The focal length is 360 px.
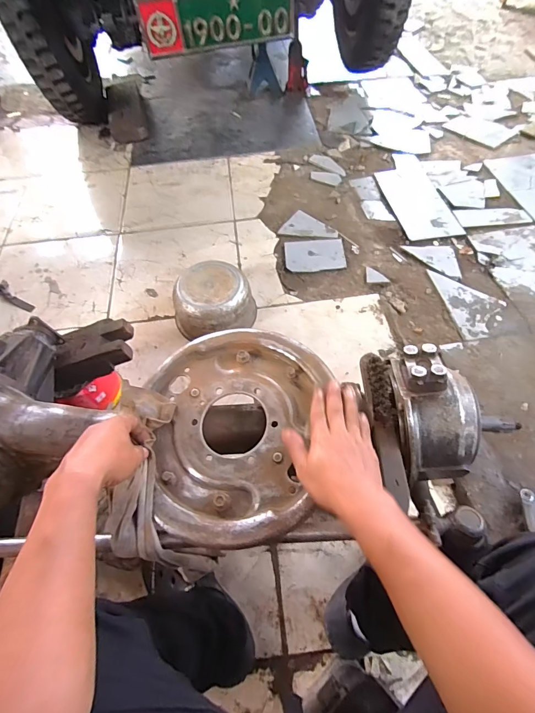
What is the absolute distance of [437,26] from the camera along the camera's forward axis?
208.9 centimetres

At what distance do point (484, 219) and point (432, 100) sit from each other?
84.0 centimetres

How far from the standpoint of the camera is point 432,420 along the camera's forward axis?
481 mm

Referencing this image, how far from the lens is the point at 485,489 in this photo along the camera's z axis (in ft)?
2.459

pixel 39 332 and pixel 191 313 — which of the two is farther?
pixel 191 313

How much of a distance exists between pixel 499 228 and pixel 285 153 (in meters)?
0.835

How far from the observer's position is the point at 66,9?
136.0cm

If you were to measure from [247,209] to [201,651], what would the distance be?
1.212m

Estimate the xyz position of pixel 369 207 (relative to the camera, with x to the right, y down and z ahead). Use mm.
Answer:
(361, -526, 1279)

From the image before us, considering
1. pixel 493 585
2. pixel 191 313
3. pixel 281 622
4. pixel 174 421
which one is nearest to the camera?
pixel 493 585

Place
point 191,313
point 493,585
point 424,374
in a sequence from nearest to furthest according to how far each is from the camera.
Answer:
point 493,585 < point 424,374 < point 191,313

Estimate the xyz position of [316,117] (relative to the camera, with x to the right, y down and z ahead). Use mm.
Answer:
(212, -1029, 1559)

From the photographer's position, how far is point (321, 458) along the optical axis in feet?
1.334

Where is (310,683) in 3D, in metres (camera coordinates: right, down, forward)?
(0.074, 0.561, 0.621)

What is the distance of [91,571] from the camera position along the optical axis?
1.044 feet

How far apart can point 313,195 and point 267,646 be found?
1321mm

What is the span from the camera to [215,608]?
571mm

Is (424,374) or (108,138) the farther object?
(108,138)

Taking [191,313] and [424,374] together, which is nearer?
[424,374]

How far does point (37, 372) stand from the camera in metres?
0.653

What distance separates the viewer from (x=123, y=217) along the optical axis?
1.306 meters

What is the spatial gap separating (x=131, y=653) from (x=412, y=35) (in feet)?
9.195

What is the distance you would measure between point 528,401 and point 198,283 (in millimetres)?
866
